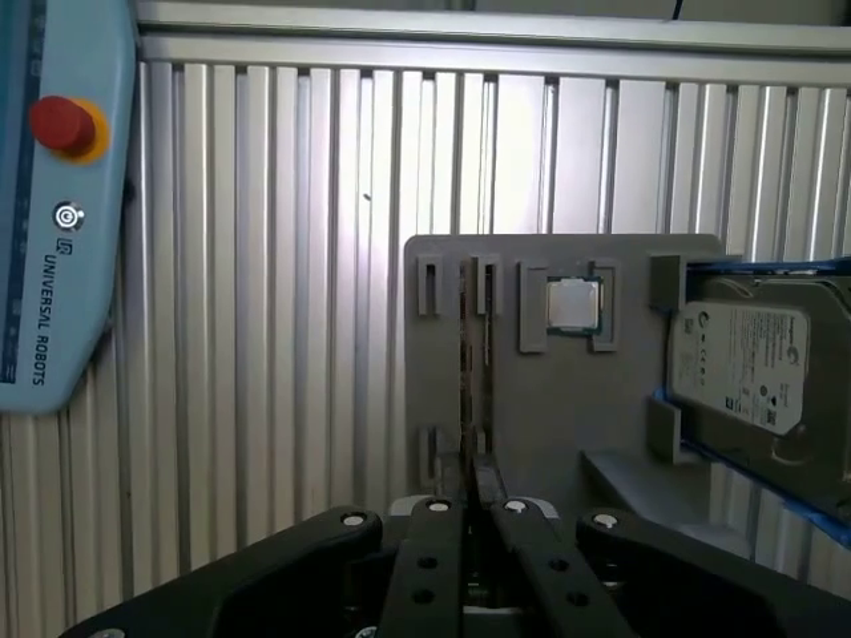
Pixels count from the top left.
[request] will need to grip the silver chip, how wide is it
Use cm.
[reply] 3.2 centimeters
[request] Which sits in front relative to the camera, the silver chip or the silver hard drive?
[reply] the silver hard drive
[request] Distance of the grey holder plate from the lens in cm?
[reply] 34.6 centimeters
